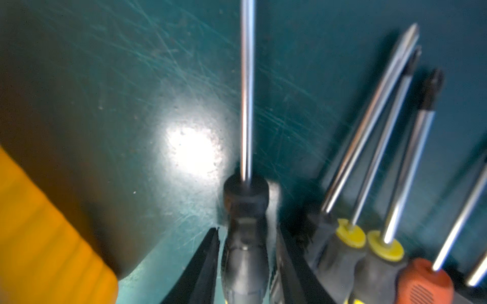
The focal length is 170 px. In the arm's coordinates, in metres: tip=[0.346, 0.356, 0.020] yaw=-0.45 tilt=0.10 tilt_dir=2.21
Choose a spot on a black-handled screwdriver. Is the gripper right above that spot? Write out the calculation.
Black-handled screwdriver: at (245, 208)
Spot straight below the gripper: (243, 244)
Error right in the image ≈ 0.001 m
Error up in the image ≈ 0.032 m
Image right, in the arm's axes = (cos(yaw), sin(yaw)) = (cos(-0.45), sin(-0.45)) = (0.900, -0.435)
Image up, in the arm's axes = (-sin(yaw), cos(yaw)) = (0.435, 0.900)
Move = error right · image right + error up · image up = 0.001 · (0.900, -0.435) + 0.032 · (0.435, 0.900) = (0.015, 0.028) m
Goal = tip + move = (0.346, 0.356) + (0.015, 0.028) = (0.361, 0.384) m
Length of the move = √(0.015² + 0.028²) = 0.032 m
Lined up (within 0.02 m)? 0.032 ≥ 0.02, so no
